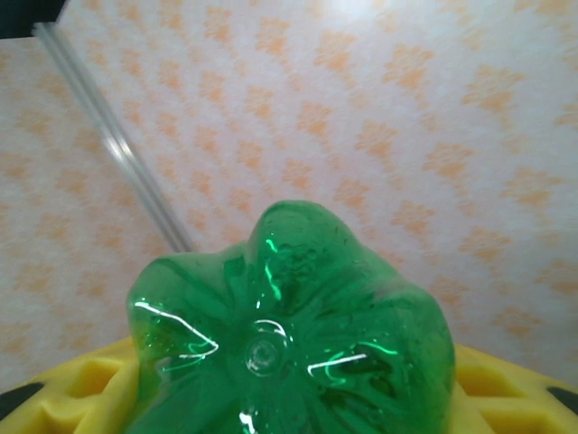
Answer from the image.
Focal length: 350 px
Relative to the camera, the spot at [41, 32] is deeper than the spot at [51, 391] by 611 mm.
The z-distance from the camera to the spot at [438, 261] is 500 mm.
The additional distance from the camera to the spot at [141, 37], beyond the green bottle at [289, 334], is 534 mm.
